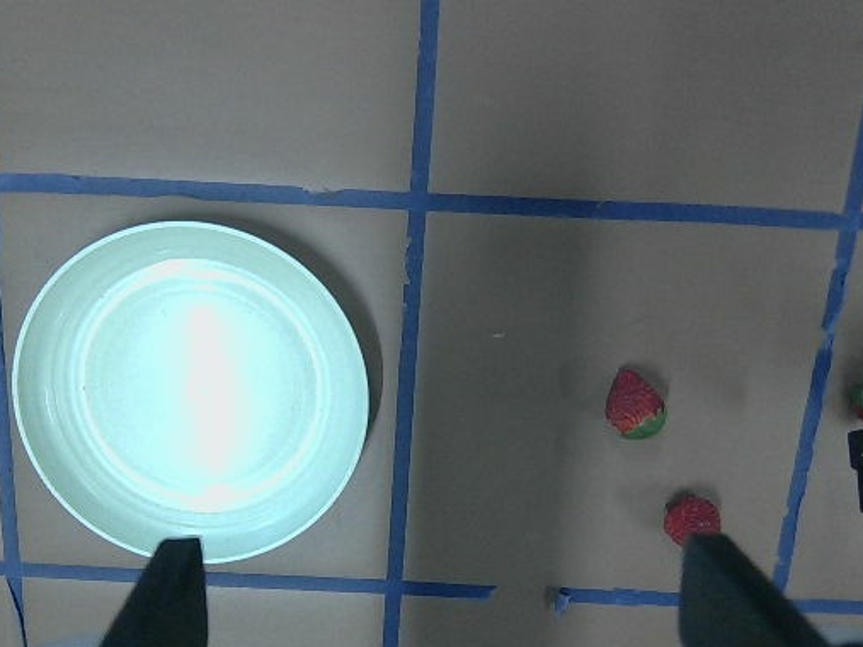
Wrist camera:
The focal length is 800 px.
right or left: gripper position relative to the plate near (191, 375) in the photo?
right

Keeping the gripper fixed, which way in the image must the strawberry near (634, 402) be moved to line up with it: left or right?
left

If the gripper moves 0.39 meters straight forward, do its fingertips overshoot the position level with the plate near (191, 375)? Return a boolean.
true

